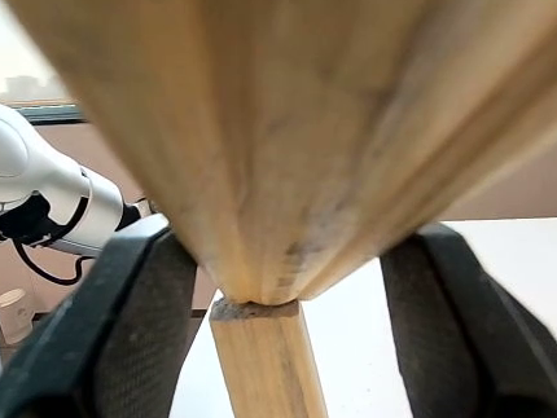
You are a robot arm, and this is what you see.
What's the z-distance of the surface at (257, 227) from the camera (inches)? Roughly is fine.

It's about 3 in away.

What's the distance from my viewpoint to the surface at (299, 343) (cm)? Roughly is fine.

11 cm or so.

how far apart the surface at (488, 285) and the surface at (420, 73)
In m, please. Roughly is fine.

Somewhere around 0.04 m.

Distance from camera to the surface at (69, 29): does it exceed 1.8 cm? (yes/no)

yes

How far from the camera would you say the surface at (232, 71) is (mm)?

It's roughly 46 mm from the lens.

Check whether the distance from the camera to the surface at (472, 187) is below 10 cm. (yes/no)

yes

